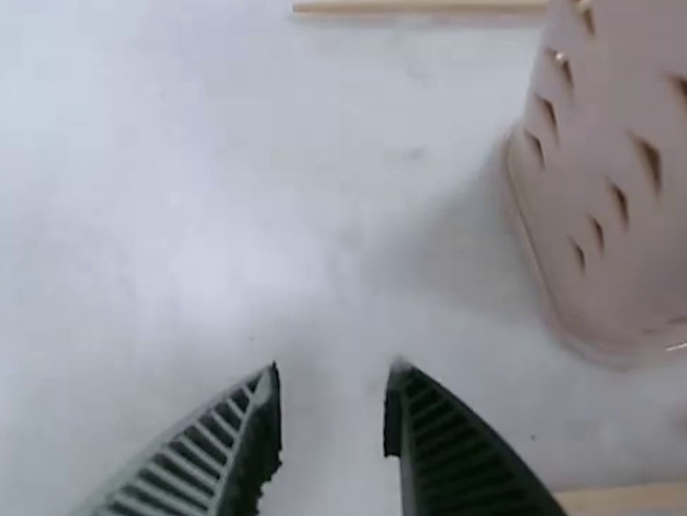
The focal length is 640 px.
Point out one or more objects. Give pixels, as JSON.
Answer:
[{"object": "basket", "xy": [653, 134]}]

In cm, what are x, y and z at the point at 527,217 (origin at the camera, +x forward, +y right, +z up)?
(18.2, 5.1, 1.1)

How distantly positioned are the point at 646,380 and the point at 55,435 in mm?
166

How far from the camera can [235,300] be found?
0.620 feet

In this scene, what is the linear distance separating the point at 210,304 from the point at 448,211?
0.076m

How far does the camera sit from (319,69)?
20.4 cm

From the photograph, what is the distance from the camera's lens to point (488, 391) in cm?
17.8

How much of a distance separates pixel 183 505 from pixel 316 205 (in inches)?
4.67

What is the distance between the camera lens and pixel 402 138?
0.643 ft

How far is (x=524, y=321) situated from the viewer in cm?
18.1

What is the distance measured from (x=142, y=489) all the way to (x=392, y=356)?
0.102m

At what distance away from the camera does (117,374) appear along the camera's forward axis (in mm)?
187

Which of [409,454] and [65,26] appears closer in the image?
[409,454]

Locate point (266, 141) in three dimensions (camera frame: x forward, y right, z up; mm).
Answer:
(200, -24, 37)

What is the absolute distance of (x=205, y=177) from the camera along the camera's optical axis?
0.652 ft

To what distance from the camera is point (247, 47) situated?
8.23 inches

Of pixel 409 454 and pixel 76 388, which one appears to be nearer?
pixel 409 454
